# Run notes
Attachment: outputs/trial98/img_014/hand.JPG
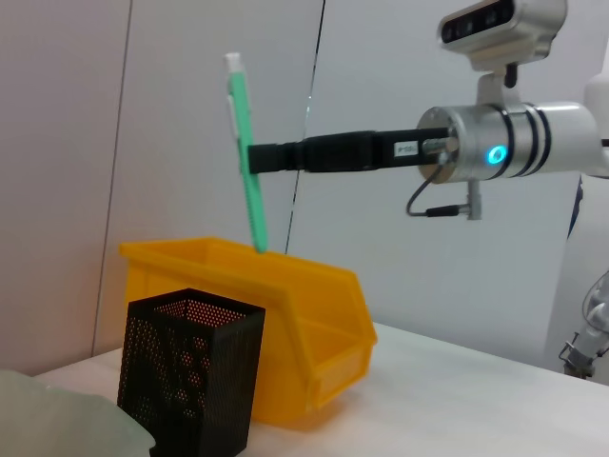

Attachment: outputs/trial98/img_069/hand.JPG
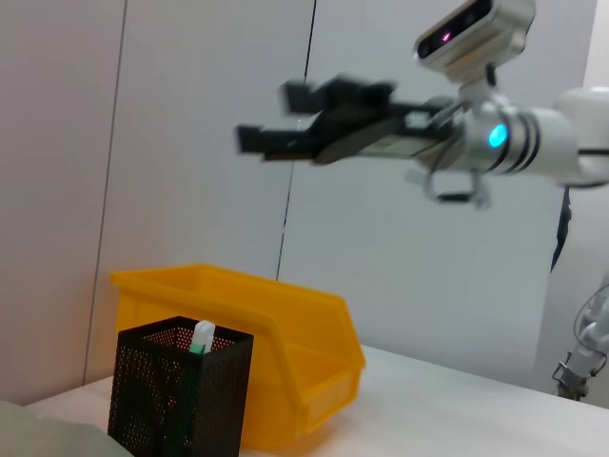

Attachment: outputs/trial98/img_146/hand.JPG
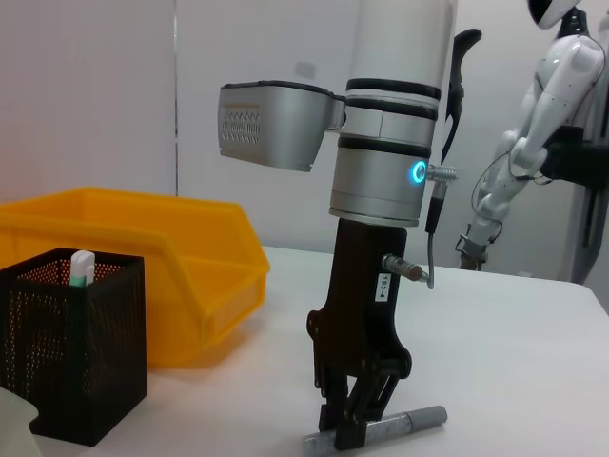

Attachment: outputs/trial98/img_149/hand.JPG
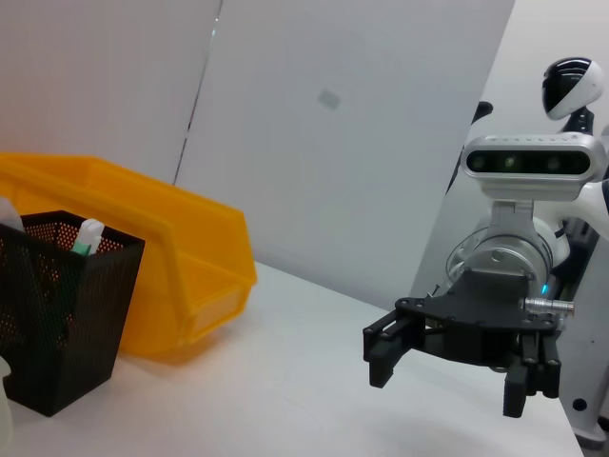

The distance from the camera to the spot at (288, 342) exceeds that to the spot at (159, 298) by 0.158 m.
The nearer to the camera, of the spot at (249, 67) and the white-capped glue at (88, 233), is the white-capped glue at (88, 233).
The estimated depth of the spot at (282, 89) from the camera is 0.875 m.
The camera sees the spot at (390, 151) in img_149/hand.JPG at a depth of 0.860 m.
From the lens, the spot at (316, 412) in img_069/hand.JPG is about 0.492 m away.
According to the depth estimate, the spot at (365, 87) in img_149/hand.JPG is 0.854 m from the camera.
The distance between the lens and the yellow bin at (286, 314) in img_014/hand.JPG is 0.461 m.
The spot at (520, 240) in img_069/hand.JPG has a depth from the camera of 0.837 m.
